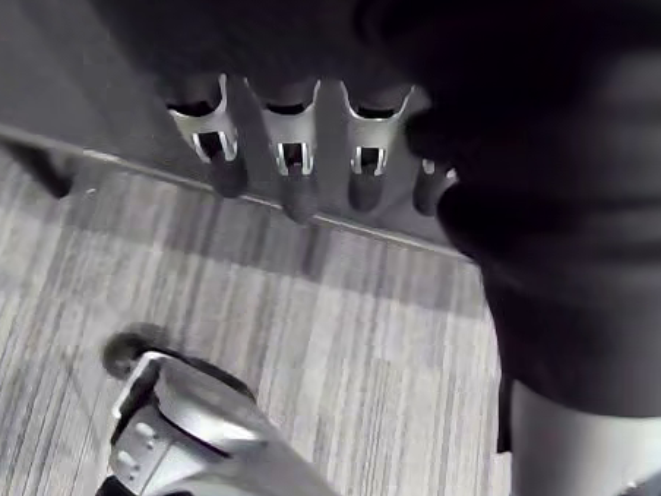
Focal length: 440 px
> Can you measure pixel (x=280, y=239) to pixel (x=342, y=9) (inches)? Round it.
24 in.
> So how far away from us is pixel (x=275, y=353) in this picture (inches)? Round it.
25 in.
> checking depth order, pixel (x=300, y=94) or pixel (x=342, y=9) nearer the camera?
Pixel (x=342, y=9).
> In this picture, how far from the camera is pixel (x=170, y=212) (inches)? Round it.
25 in.
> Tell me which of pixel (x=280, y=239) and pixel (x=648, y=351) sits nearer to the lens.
Pixel (x=648, y=351).
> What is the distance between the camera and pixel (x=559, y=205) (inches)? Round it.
2 in.
